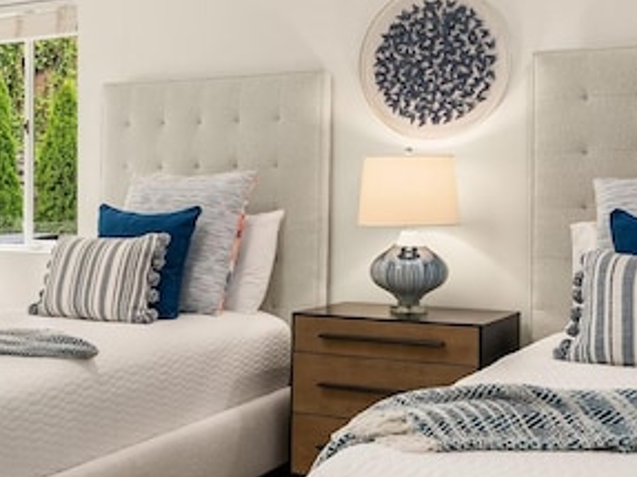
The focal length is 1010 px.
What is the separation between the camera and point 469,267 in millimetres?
3981

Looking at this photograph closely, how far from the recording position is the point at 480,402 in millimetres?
2172

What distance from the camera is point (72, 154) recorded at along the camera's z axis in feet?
16.7

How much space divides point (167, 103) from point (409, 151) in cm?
118

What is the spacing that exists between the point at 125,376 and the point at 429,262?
1238 mm

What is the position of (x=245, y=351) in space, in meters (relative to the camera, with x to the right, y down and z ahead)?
(-0.27, 0.42, 3.72)

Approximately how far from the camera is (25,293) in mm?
5135

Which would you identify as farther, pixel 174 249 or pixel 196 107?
pixel 196 107

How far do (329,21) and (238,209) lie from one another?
2.92 ft

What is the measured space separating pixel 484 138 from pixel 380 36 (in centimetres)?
60

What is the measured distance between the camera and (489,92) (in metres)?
3.90

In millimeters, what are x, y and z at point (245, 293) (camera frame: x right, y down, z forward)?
(-301, 226, 4119)

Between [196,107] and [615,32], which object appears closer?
[615,32]

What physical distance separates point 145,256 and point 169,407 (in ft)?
2.05

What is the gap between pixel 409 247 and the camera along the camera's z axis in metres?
3.84

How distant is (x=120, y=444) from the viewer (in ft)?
9.93

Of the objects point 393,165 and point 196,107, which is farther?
point 196,107

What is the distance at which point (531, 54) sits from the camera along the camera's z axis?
12.5 ft

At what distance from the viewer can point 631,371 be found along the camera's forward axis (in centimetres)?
279

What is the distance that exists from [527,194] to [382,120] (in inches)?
26.2

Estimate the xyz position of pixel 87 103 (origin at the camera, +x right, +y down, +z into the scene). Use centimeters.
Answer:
(-114, -67, 487)
